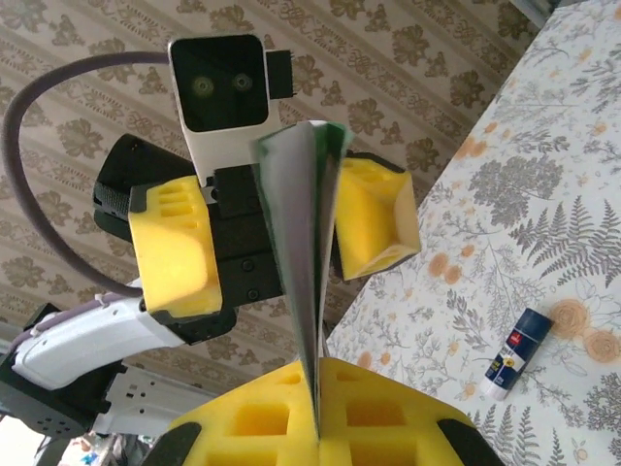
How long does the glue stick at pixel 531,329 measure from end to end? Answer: 95 mm
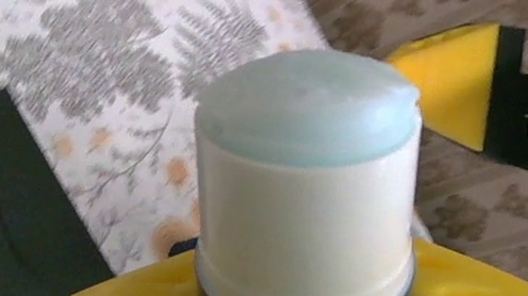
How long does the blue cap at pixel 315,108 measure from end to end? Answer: 21 mm
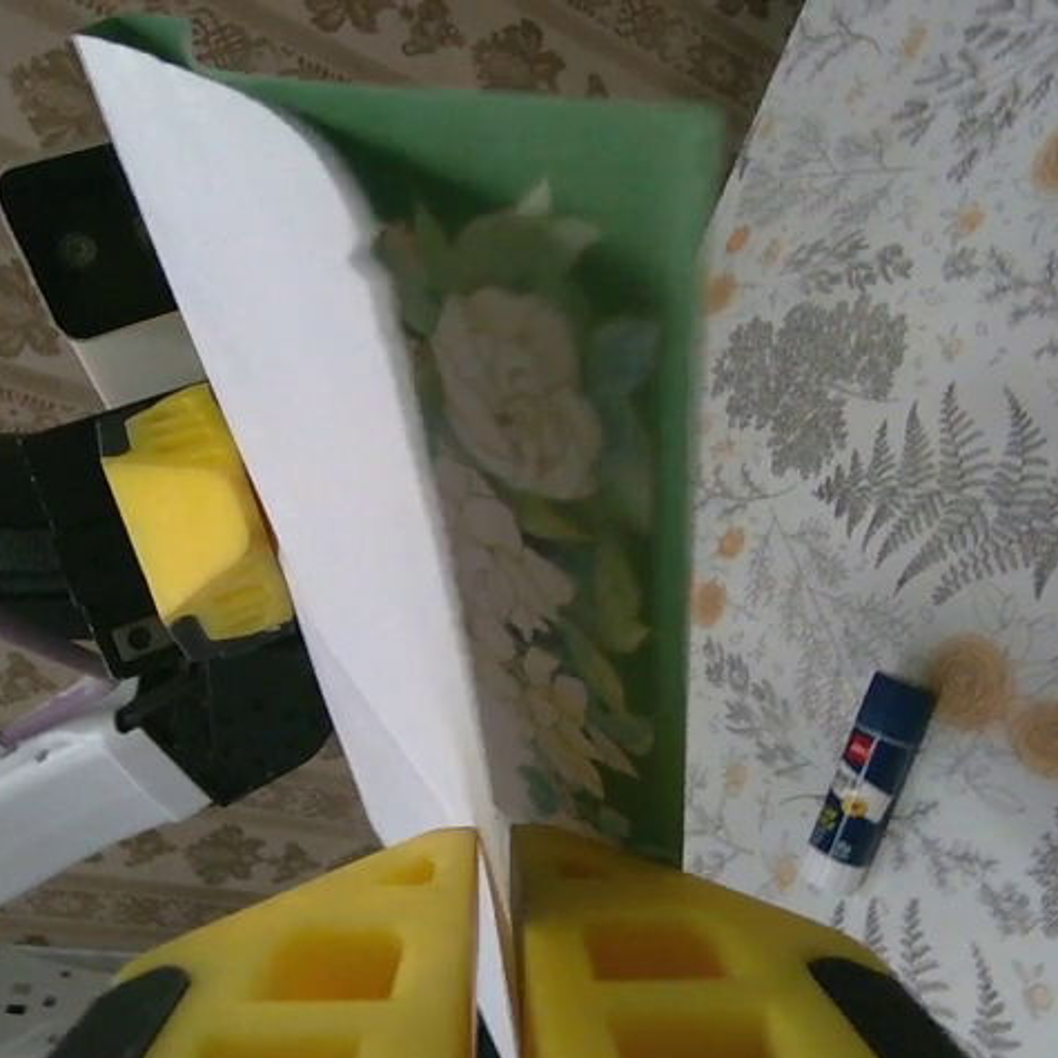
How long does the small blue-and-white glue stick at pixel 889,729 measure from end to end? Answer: 96 mm
